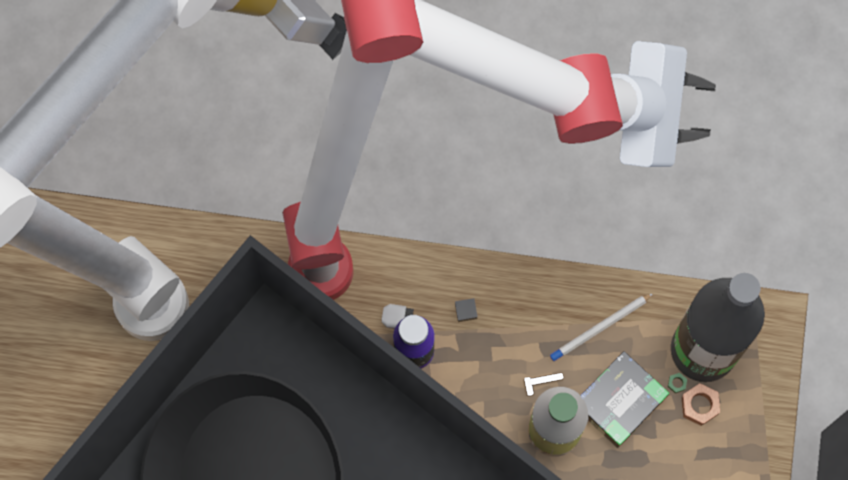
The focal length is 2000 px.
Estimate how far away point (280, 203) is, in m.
3.221
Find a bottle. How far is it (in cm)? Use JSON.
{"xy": [557, 421], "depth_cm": 208.6}
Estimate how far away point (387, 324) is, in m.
2.245
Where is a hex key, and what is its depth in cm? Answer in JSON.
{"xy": [540, 381], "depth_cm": 223.4}
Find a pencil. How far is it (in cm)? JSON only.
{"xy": [599, 327], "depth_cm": 224.9}
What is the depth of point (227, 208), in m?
3.219
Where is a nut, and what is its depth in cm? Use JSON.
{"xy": [706, 394], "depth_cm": 222.1}
